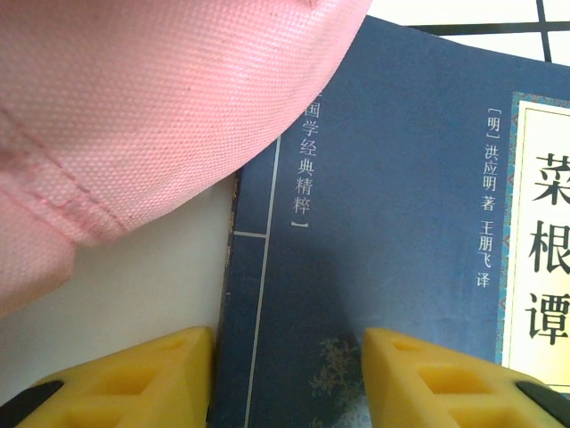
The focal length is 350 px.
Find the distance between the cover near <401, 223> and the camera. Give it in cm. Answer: Its depth is about 10.1 centimetres.
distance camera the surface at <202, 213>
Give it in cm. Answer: The depth is 9.5 centimetres.
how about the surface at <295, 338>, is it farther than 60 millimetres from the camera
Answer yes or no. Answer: Yes
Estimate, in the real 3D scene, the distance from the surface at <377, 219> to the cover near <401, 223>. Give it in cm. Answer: Approximately 0.8 centimetres.
